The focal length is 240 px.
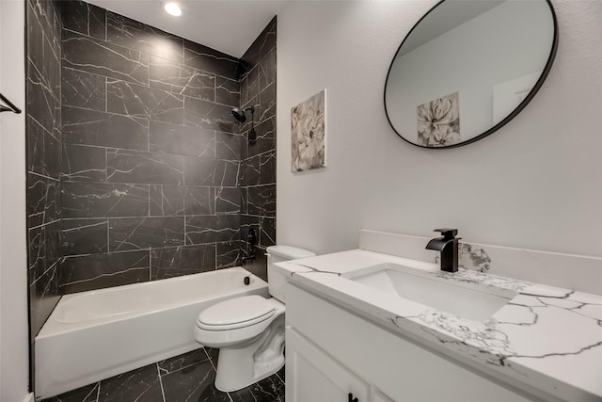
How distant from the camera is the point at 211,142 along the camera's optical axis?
2.57 m

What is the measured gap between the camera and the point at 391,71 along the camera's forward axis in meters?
1.20

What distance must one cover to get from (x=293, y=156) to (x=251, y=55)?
1445 mm

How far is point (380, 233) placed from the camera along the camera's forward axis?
1.23 meters

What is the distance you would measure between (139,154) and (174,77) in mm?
842

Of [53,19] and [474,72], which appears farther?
[53,19]

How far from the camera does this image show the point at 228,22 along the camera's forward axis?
219cm

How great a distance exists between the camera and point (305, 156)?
1.78m

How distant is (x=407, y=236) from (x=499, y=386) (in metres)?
0.73

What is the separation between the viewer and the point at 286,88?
2.02 metres

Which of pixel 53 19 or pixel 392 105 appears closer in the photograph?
pixel 392 105

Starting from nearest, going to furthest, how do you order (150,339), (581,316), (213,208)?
1. (581,316)
2. (150,339)
3. (213,208)

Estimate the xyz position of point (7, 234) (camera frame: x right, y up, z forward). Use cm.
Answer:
(-134, -15, 109)

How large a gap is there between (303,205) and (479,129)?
117 centimetres

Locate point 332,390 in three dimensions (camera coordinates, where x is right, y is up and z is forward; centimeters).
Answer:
(10, -60, 75)

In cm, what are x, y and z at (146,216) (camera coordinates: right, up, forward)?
(-145, -14, 225)

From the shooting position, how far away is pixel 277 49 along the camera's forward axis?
2.14 metres

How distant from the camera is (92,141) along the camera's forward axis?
2037 millimetres

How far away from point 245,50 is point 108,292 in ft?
8.86

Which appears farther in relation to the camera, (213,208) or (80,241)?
(213,208)

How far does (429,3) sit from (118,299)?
9.65 feet

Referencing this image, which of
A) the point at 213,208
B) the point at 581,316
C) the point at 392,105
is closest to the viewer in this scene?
the point at 581,316

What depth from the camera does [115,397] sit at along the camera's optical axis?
1393 millimetres
